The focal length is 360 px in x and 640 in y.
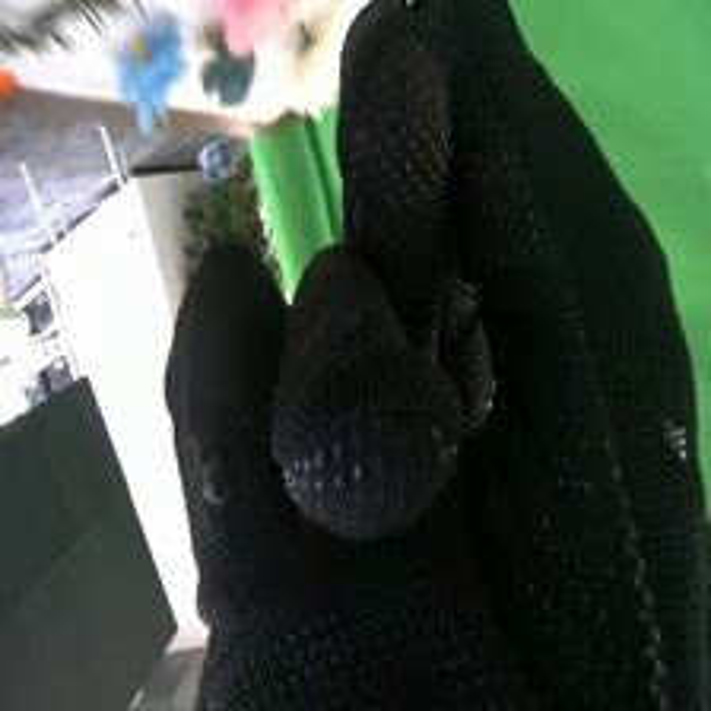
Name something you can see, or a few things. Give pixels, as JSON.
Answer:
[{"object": "blue artificial flower", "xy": [150, 65]}]

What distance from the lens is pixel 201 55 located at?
1.023ft
